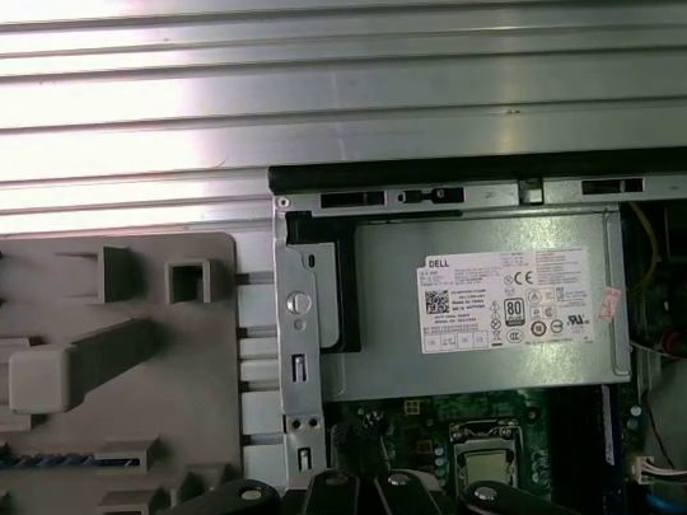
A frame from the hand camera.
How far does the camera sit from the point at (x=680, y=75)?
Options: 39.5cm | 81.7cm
39.5cm

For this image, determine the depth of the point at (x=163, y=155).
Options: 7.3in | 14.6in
14.6in

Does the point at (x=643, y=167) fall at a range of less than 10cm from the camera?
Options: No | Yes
No

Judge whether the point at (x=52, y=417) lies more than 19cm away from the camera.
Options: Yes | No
Yes

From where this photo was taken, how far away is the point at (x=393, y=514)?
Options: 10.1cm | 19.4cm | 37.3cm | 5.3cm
10.1cm

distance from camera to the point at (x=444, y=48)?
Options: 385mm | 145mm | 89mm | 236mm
385mm

